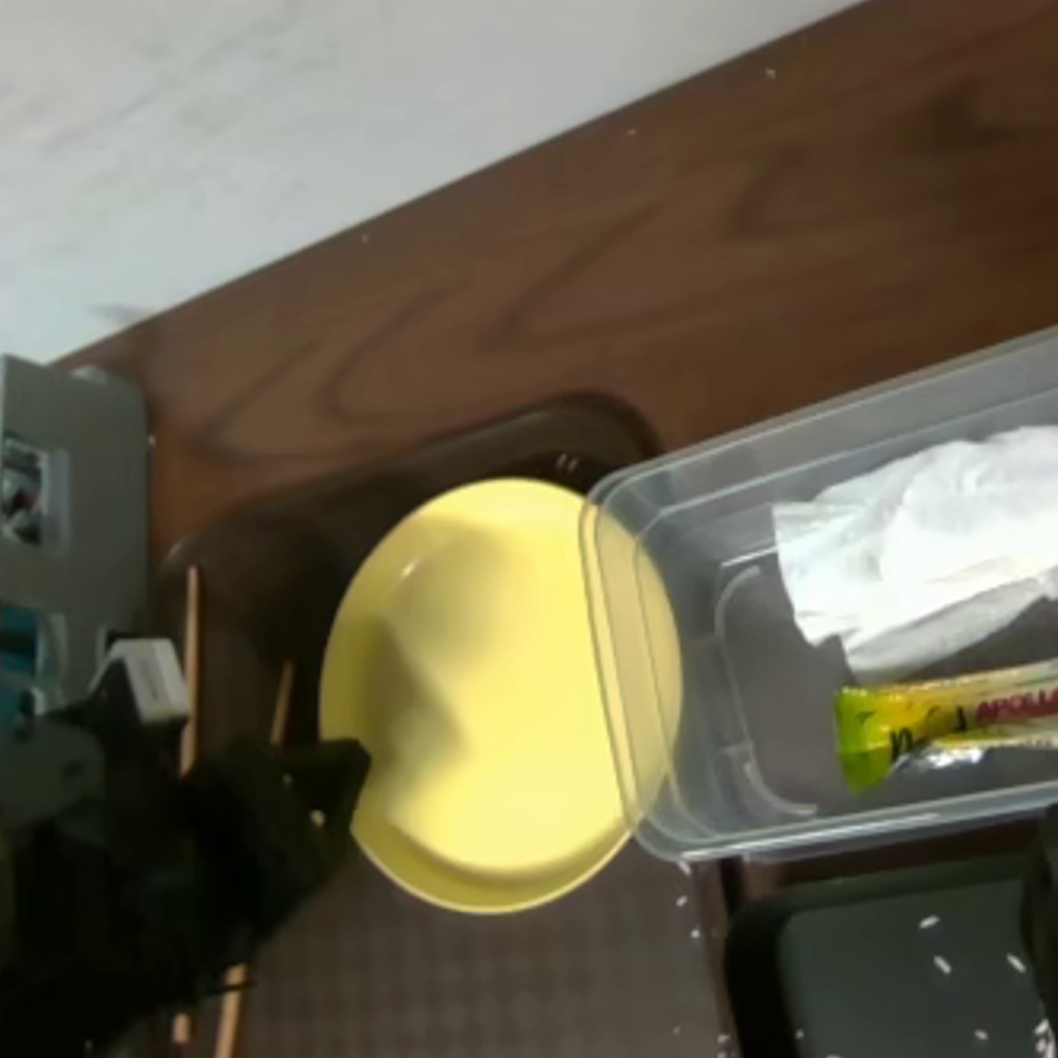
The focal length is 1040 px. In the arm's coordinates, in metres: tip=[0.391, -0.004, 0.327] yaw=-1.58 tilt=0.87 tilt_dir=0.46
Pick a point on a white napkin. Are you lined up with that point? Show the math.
White napkin: at (1008, 519)
Spot straight below the gripper: (939, 873)
Gap right in the image ≈ 0.041 m
Gap up in the image ≈ 0.119 m
Image right, in the arm's axes = (cos(yaw), sin(yaw)) = (cos(-1.58), sin(-1.58)) = (-0.009, -1.000)
Image up, in the arm's axes = (-sin(yaw), cos(yaw)) = (1.000, -0.009)
Move = gap right · image right + gap up · image up = 0.041 · (-0.009, -1.000) + 0.119 · (1.000, -0.009) = (0.119, -0.042) m
New position = tip + move = (0.391, -0.004) + (0.119, -0.042) = (0.510, -0.046) m
Length of the move = √(0.119² + (-0.042)²) = 0.126 m
Lined up (within 0.02 m)? 0.126 ≥ 0.02, so no
